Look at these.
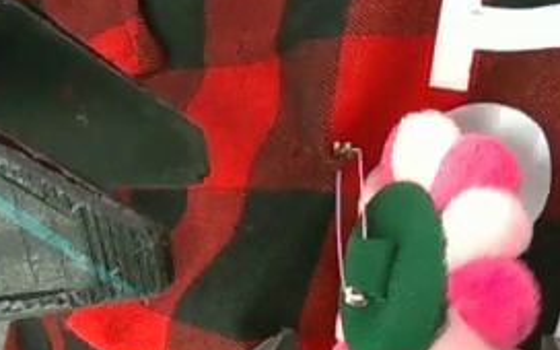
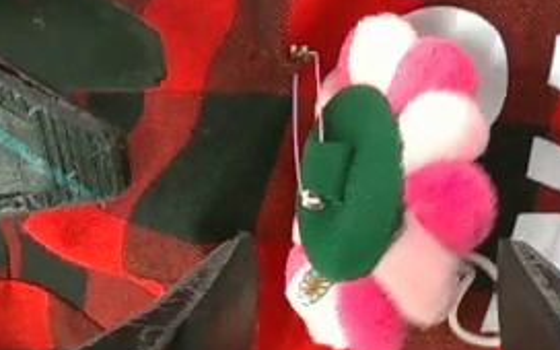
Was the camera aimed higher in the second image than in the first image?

no

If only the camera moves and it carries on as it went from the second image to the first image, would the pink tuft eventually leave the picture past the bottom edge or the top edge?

the bottom edge

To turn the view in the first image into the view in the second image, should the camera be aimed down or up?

down

